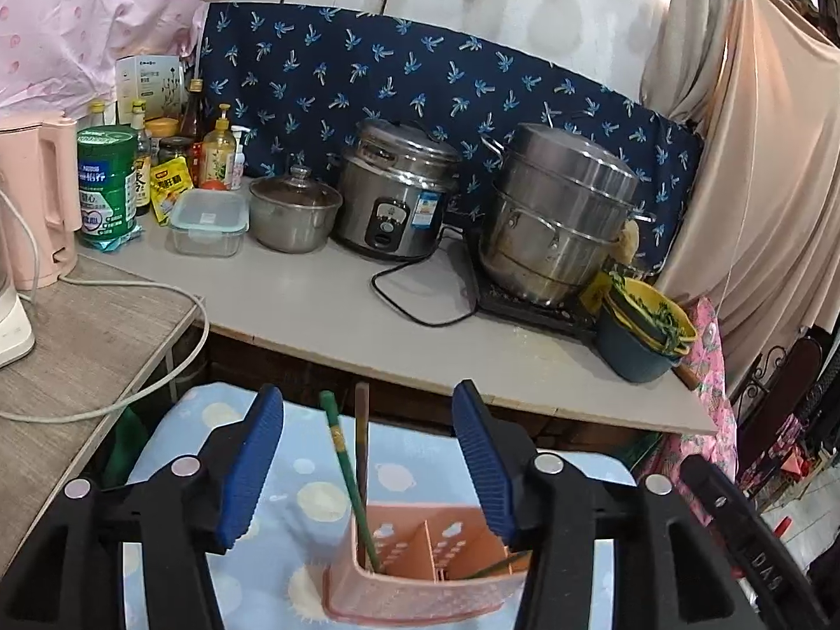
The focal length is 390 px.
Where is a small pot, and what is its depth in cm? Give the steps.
Location: (292, 208)
Opposite edges: (249, 209), (338, 209)
Apparent size = 338 − 249 = 89 px
Actual size ≈ 17.3 cm
Distance = focal length × actual size / apparent size = 390 × 17.3 / 89 = 75.8 cm
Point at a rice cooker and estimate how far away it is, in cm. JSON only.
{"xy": [397, 179], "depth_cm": 71.6}
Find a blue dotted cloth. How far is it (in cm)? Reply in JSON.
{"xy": [267, 609], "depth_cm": 25.4}
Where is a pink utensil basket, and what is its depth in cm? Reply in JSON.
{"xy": [429, 547], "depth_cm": 24.4}
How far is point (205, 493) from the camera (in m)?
0.069
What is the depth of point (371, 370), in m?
0.534
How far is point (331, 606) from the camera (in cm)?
25.3
